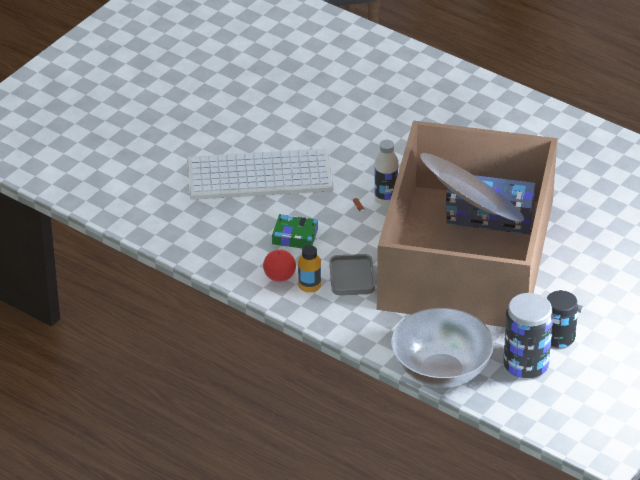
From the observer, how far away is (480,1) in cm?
749.2

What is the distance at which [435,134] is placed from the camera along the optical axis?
17.373ft

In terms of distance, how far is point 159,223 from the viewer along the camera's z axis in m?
5.315

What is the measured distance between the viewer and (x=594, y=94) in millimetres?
7158

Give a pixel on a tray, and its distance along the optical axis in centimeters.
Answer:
(352, 274), 518.9 centimeters

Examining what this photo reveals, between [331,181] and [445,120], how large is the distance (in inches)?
13.14

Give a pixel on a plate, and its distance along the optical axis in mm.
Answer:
[471, 188], 5172 mm

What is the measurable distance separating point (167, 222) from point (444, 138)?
0.599m

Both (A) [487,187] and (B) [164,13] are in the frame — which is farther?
(B) [164,13]

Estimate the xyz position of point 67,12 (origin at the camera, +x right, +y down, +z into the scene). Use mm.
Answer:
(-733, -661, 7457)

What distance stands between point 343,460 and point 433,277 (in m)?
1.171

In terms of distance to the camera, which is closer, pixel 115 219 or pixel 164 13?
pixel 115 219

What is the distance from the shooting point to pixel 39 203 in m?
5.371

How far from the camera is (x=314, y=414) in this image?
621.2 centimetres

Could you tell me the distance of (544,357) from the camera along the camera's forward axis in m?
4.939

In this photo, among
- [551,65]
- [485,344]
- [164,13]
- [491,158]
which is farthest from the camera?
[551,65]

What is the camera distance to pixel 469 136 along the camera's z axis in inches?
207.90

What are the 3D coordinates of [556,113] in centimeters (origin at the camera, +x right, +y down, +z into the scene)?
(51.5, -27.5, 558.8)

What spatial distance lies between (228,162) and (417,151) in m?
0.410
